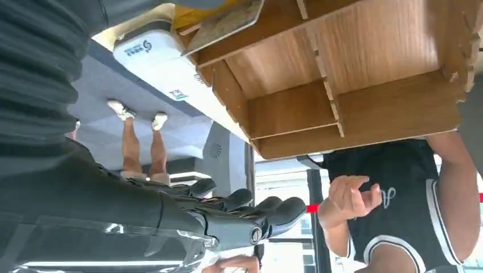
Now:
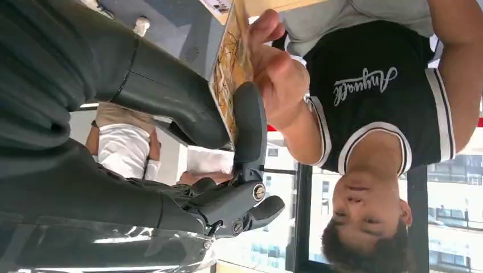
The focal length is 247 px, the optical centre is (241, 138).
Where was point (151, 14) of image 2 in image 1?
[168, 109]
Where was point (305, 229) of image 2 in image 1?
out of view
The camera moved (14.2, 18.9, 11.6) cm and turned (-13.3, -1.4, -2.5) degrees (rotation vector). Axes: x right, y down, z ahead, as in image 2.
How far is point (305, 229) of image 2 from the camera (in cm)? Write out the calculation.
Same point in image 1: out of view, so can't triangulate
Depth ≈ 232.9 cm
